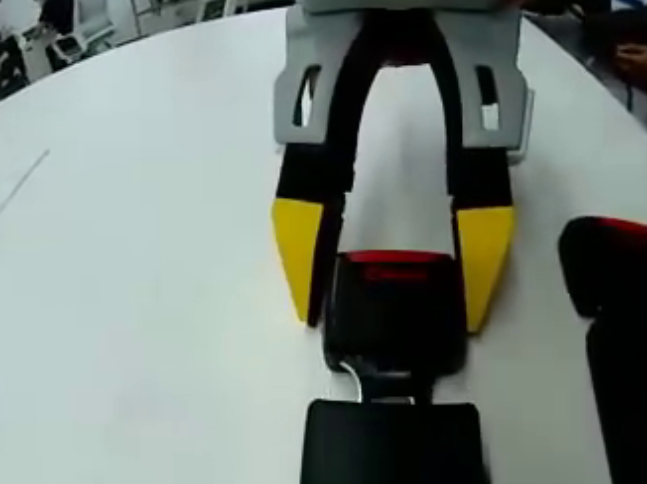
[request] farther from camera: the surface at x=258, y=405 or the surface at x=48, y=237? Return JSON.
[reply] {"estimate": "surface at x=48, y=237"}
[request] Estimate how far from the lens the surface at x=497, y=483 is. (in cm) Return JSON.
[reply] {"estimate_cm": 11.3}
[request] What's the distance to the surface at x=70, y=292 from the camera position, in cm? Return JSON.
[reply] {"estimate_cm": 21.0}
